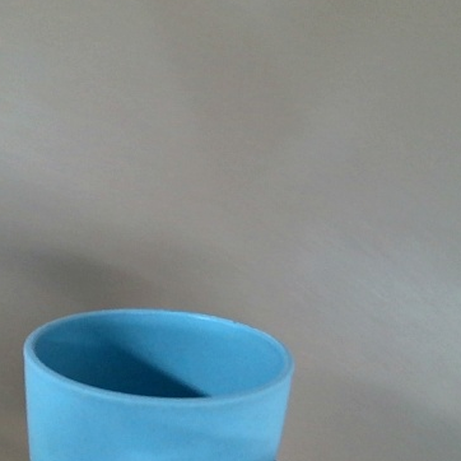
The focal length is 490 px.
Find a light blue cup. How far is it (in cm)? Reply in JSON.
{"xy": [158, 406], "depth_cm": 11.7}
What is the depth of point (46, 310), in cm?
35.1
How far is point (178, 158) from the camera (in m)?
0.333
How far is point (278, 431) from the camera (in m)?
0.143
